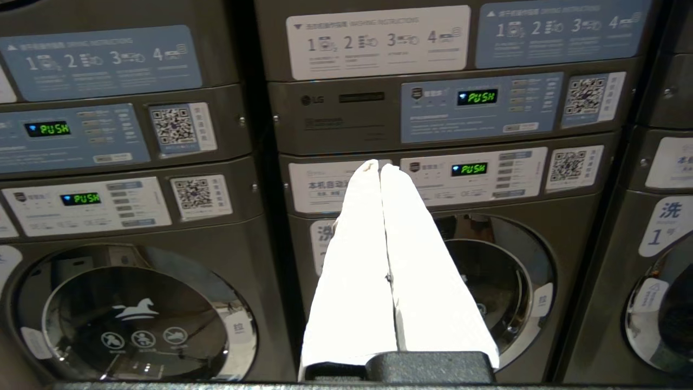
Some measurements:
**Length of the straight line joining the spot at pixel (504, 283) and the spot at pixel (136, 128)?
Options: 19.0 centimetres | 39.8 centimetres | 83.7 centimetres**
83.7 centimetres

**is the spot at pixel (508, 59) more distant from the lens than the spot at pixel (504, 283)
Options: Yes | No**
No

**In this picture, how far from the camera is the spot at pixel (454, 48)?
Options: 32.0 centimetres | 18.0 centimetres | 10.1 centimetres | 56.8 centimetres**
56.8 centimetres

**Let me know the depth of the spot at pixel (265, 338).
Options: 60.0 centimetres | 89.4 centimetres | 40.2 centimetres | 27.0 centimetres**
89.4 centimetres

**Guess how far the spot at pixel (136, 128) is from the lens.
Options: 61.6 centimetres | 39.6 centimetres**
61.6 centimetres

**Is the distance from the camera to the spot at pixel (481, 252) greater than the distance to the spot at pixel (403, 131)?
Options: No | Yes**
Yes

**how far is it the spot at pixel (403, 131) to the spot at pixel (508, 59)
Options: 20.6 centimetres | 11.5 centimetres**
20.6 centimetres

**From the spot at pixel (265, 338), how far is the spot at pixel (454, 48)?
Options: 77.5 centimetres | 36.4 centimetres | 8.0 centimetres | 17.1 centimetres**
77.5 centimetres

